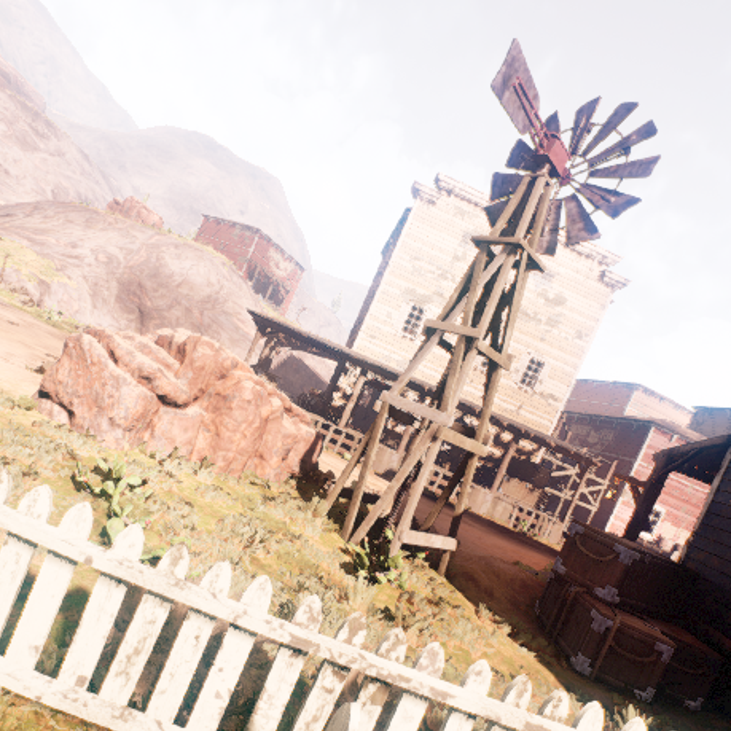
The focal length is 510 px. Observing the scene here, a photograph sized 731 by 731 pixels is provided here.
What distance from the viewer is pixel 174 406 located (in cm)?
812

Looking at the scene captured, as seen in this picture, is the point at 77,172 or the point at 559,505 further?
the point at 77,172

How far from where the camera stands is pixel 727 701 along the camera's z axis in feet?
23.3

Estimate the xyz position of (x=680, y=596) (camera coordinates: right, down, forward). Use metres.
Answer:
(4.94, 3.67, 8.12)

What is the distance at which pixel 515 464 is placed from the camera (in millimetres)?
22876

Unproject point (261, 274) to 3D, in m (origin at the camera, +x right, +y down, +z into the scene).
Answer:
(-11.37, -9.59, 55.36)

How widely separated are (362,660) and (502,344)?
21.8ft

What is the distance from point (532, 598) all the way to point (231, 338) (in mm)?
28831

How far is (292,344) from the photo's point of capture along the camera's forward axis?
91.9ft

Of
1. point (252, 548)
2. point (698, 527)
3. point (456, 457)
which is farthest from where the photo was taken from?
point (456, 457)

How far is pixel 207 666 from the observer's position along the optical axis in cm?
323

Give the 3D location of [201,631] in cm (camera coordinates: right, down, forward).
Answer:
(-85, 137, 246)

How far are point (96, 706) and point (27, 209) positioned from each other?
41955 mm

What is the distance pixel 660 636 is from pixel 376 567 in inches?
147

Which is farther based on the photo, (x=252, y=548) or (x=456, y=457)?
(x=456, y=457)

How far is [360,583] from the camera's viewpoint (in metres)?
5.50

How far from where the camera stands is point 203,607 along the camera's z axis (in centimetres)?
237

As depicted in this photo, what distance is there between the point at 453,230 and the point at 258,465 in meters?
17.7

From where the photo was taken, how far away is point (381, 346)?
76.9ft

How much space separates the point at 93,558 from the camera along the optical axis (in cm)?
232

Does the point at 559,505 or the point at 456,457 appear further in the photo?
the point at 559,505

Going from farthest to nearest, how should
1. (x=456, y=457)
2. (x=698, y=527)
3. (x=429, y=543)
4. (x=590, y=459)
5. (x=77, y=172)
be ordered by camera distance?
(x=77, y=172) > (x=456, y=457) > (x=590, y=459) > (x=698, y=527) > (x=429, y=543)

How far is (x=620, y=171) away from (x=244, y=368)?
6.98m
